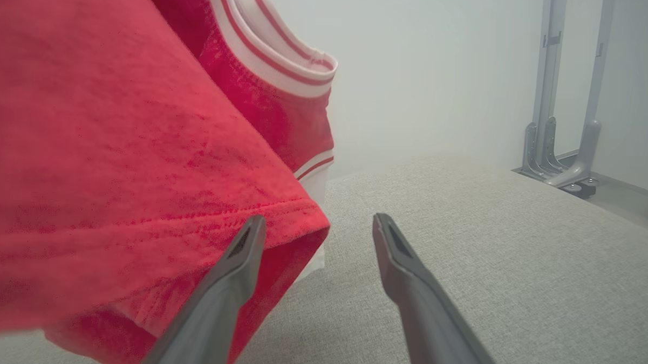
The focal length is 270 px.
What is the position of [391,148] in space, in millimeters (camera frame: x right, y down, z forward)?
(209, -104, 842)

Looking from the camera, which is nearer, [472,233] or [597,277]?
[597,277]

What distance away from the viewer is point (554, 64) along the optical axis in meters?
0.790

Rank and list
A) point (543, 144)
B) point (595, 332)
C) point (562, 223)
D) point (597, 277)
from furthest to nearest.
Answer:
point (543, 144), point (562, 223), point (597, 277), point (595, 332)

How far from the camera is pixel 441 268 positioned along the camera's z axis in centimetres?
25.2

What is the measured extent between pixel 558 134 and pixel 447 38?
499 mm

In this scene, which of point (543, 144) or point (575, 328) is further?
point (543, 144)

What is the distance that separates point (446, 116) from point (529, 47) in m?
0.289

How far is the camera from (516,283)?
0.221 metres

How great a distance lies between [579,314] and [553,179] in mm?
797

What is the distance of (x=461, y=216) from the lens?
1.041 ft

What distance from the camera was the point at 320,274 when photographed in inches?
10.77

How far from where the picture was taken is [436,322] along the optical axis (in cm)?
6.2

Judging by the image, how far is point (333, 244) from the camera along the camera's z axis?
12.41 inches

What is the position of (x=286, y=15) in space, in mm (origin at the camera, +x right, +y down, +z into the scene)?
(-91, -404, 667)

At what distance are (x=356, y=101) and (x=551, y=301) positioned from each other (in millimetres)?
661

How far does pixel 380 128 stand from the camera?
2.669 ft

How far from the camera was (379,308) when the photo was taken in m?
0.225

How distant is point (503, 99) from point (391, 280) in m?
0.959

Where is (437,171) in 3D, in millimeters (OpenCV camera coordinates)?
(186, -16, 446)

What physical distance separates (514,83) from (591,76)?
0.732 feet

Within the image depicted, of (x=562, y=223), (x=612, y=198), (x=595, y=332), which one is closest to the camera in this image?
(x=595, y=332)

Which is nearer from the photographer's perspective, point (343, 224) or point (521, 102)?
point (343, 224)
